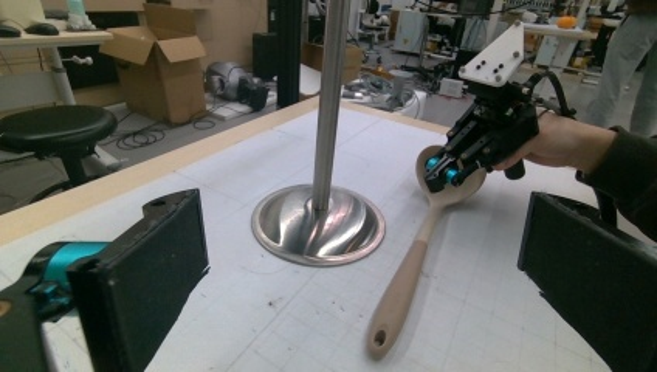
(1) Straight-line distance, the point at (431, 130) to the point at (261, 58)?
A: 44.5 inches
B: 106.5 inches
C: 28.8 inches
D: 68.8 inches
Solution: B
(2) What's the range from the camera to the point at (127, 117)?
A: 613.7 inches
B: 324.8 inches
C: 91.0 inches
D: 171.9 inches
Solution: C
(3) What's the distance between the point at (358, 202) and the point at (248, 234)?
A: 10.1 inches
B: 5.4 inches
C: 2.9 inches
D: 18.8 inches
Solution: B
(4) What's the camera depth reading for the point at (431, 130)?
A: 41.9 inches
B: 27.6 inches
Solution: B
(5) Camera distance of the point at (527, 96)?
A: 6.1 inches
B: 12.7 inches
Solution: B
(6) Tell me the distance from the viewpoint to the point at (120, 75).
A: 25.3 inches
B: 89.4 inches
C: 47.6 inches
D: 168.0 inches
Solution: B
